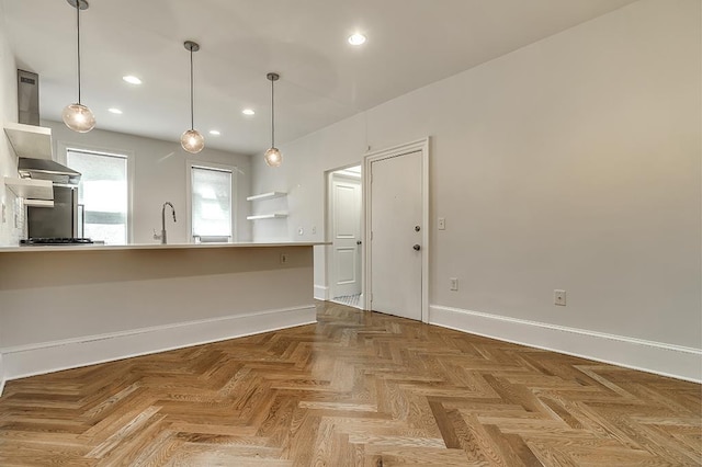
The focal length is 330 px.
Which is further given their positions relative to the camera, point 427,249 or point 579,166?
point 427,249

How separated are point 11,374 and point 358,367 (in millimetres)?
2413

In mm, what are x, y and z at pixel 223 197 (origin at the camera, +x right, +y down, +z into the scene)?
(-2547, -711, 6613)

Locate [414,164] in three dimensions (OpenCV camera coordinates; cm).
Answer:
(75, -81, 394)

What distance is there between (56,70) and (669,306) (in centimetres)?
580

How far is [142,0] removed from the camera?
2393mm

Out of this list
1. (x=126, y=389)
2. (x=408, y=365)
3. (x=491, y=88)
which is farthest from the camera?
(x=491, y=88)

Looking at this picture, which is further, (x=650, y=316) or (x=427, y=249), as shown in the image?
(x=427, y=249)

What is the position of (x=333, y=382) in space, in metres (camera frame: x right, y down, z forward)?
(-0.12, 1.01, 2.25)

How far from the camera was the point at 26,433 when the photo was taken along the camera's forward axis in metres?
1.67

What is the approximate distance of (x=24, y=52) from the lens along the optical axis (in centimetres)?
305

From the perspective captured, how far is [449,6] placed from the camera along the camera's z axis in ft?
8.12

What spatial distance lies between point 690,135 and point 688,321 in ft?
4.18

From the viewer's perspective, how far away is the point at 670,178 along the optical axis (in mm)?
2340

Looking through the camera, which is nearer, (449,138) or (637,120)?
(637,120)

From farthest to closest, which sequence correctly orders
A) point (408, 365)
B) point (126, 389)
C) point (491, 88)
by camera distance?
point (491, 88)
point (408, 365)
point (126, 389)

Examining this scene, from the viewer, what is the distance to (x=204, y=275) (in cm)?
317

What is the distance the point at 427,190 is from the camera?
3.76 meters

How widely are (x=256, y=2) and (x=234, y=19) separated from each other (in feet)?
0.94

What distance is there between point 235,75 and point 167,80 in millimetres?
769

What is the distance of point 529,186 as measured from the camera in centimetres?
302

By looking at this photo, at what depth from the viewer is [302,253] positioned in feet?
12.7

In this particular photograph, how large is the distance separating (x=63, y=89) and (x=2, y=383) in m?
3.28
